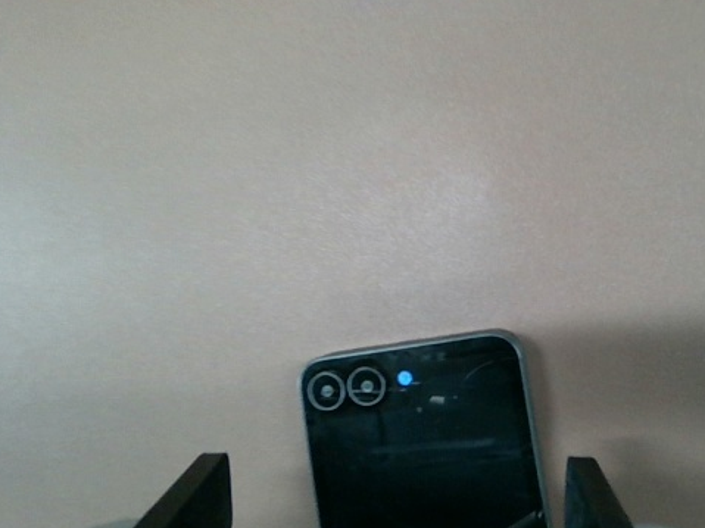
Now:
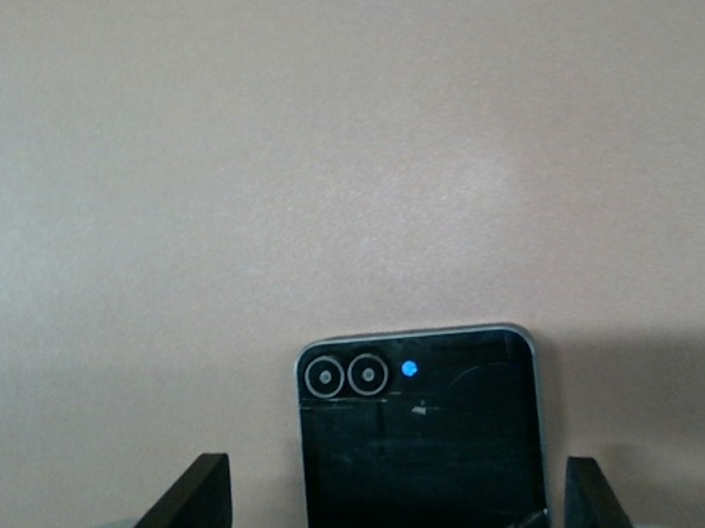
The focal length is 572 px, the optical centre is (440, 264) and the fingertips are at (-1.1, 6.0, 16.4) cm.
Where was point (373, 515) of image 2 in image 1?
[380, 518]
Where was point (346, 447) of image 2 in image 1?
[351, 456]
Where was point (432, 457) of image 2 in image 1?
[432, 459]
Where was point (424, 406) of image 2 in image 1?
[421, 412]
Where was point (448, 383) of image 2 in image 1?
[442, 389]
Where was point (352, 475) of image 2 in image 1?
[358, 482]
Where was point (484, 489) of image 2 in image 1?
[483, 487]
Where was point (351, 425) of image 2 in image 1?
[354, 435]
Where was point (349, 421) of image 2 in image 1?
[352, 431]
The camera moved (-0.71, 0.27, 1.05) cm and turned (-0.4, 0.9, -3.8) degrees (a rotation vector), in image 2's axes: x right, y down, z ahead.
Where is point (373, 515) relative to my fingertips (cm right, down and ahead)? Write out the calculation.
Match in image 1: (380, 518)
Lens distortion: small
Corrected for the turn = (380, 518) rotated by (0.4, -0.9, 3.8) degrees = (355, 509)
Disparity in x = 355 - 373 = -18 px
Pixels from centre = 355 - 440 = -85 px
Depth = (focal length × move right - pixels from centre × move ahead) / disparity = (572 × (-0.71) - (-85) × 1.05) / (-18) = (-406.12 - (-89.25)) / (-18) = -316.87 / (-18) = 17.6 cm
Right of the camera = (x - centre x) × depth / focal length = (373 - 440) × 17.6 / 572 = -2.1 cm
Down from the camera = (y - centre y) × depth / focal length = (515 - 264) × 17.6 / 572 = 7.7 cm
Offset = (right, down, depth) - fingertips = (-2.1, 7.7, 17.6) - (-1.1, 6.0, 16.4) = (-1.0, 1.7, 1.2) cm
Would the fingertips close on that exact spot? no
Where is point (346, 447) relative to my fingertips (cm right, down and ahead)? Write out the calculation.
Match in image 1: (351, 456)
Lens distortion: small
Corrected for the turn = (351, 456) rotated by (0.4, -0.9, 3.8) degrees = (330, 445)
Disparity in x = 330 - 346 = -16 px
Pixels from centre = 330 - 440 = -110 px
Depth = (focal length × move right - pixels from centre × move ahead) / disparity = (572 × (-0.71) - (-110) × 1.05) / (-16) = (-406.12 - (-115.5)) / (-16) = -290.62 / (-16) = 18.2 cm
Right of the camera = (x - centre x) × depth / focal length = (346 - 440) × 18.2 / 572 = -3.0 cm
Down from the camera = (y - centre y) × depth / focal length = (447 - 264) × 18.2 / 572 = 5.8 cm
Offset = (right, down, depth) - fingertips = (-3.0, 5.8, 18.2) - (-1.1, 6.0, 16.4) = (-1.9, -0.2, 1.8) cm
Would the fingertips close on that exact spot? no
